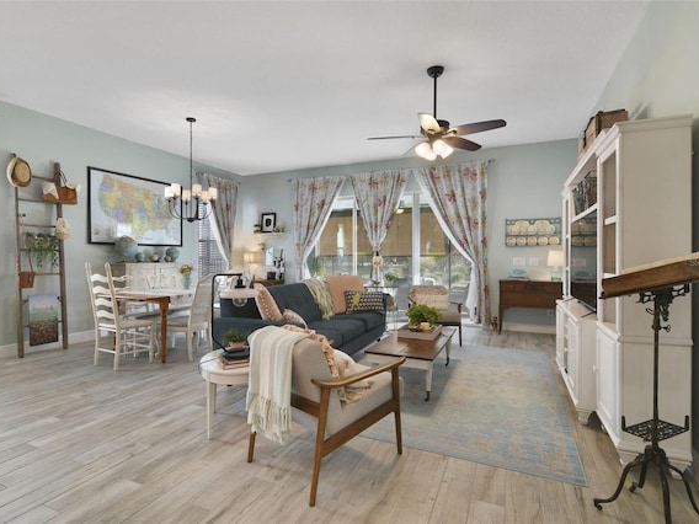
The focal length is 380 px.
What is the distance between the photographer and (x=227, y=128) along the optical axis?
17.1ft

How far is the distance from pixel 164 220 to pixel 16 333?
259cm

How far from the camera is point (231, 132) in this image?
5374 mm

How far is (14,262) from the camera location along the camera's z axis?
14.8ft

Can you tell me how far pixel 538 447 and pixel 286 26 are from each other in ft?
11.6

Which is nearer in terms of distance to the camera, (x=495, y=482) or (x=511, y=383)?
(x=495, y=482)

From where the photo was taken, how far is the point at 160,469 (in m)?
2.13

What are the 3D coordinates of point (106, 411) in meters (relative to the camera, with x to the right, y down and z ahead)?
(-1.92, 1.18, 2.91)

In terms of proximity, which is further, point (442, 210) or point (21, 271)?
point (442, 210)

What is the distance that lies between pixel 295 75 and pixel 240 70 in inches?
21.0

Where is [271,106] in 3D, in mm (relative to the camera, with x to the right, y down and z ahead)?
(-938, -1861, 4461)

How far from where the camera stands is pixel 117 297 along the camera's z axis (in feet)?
13.9

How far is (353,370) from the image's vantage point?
85.3 inches

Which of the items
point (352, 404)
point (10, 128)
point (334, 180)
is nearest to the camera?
point (352, 404)

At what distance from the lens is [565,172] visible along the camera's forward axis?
589cm

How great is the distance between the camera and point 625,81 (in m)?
3.28

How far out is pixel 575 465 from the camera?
2220 millimetres

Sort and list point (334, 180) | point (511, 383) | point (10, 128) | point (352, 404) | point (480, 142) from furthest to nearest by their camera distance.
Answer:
1. point (334, 180)
2. point (480, 142)
3. point (10, 128)
4. point (511, 383)
5. point (352, 404)

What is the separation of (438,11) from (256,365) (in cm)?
279

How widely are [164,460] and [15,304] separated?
380 centimetres

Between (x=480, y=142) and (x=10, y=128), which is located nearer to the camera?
(x=10, y=128)

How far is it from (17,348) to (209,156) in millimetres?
4022

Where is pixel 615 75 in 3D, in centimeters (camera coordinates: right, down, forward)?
(249, -175, 359)
